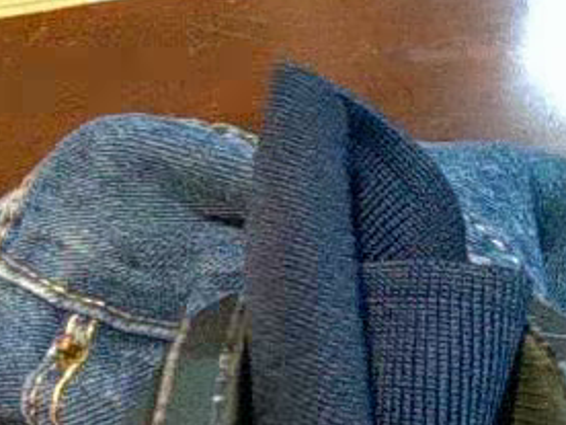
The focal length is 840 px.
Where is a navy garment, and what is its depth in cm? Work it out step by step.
Pixel: (384, 335)
Edges: (250, 384), (504, 391)
Apparent size = √((504 - 250)² + (391 - 384)²) = 254 px
Physical size ≈ 2.7 cm
Distance from the camera = focal length × physical size / apparent size = 840 × 2.7 / 254 = 8.9 cm
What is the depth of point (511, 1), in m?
0.48
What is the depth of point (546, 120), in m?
0.40
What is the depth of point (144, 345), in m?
0.13
